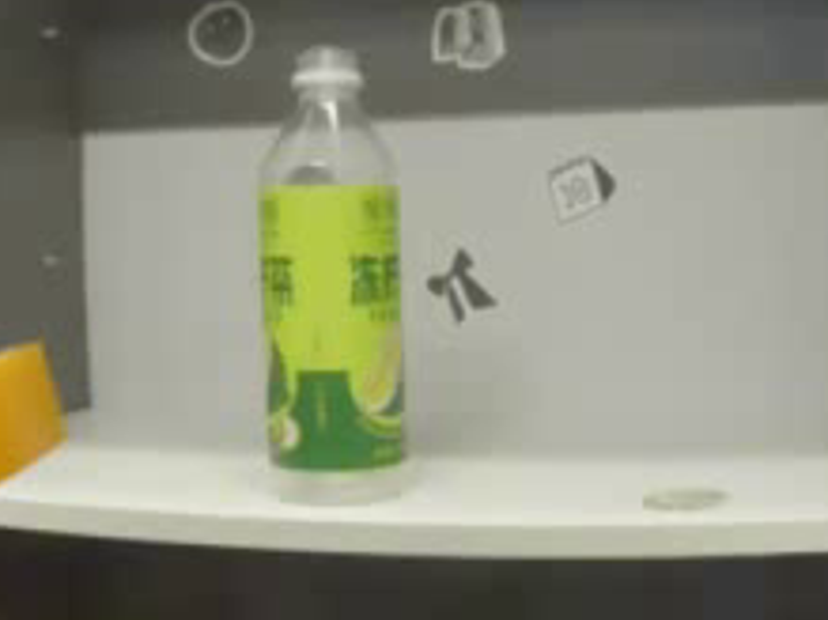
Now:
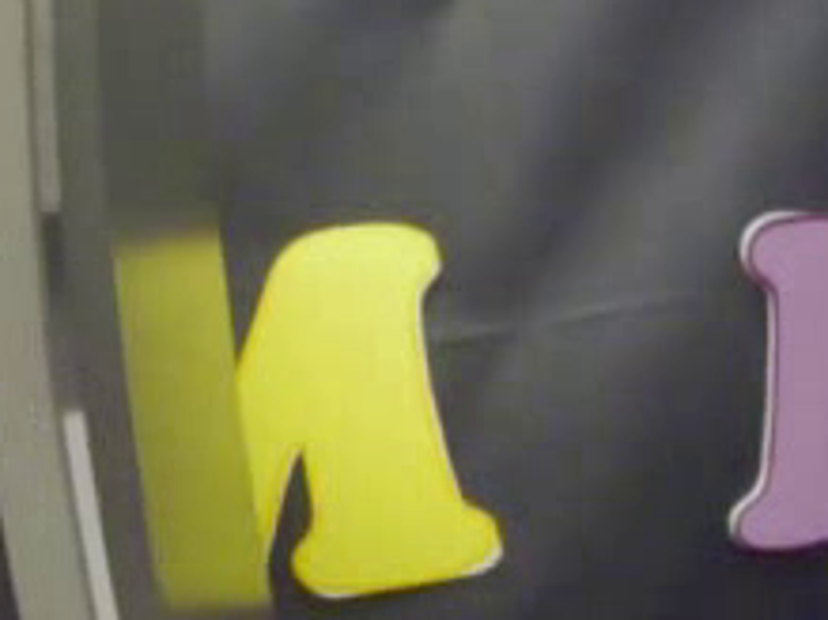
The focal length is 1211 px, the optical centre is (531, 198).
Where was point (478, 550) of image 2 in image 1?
out of view
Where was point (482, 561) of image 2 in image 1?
out of view
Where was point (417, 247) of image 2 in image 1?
out of view
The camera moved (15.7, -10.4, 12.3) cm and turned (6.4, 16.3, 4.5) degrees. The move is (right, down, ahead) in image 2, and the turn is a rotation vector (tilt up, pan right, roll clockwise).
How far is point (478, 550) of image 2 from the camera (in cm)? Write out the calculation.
Match in image 1: out of view, so can't triangulate
Depth ≈ 83.3 cm
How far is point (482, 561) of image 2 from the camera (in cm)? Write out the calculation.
Match in image 1: out of view, so can't triangulate
Depth ≈ 83.3 cm
